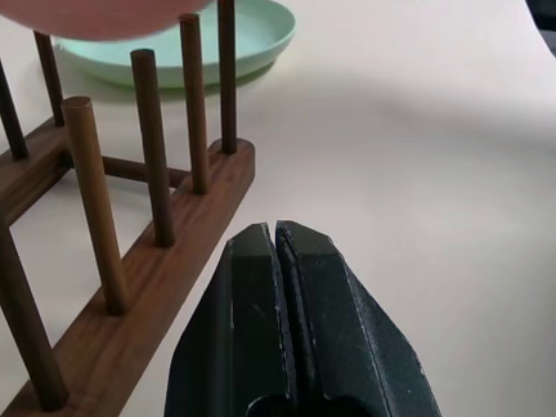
What depth would a depth sensor at the camera report for pixel (456, 129)? Report lengths in millimeters.

324

Is the distance from the camera to pixel (272, 52) smaller than the distance from the camera to pixel (470, 240)? True or false?

false

What distance separates pixel (394, 148) from the camera? Report lengths in millimeters.

301

Tell me how far into the scene pixel (86, 153) sits, measured from the camera. Report lengths in millimeters.

130

What's the distance to pixel (115, 376) from the camera position? Report lengths in millimeters.

153

is pixel (183, 22) closer than 100mm to the camera
True or false?

false

How far is pixel (272, 52) from pixel (470, 240)? Report lengths in millimeters.

200

what is distance between pixel (115, 376) and pixel (394, 148)
Report lengths in millimeters.

207

